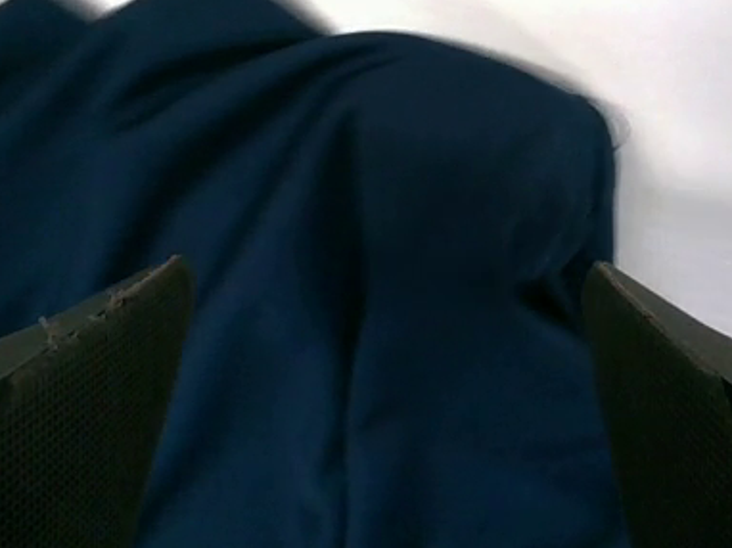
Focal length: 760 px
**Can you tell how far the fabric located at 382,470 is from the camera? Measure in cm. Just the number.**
21.8

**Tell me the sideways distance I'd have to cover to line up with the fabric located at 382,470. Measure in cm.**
left by 0.3

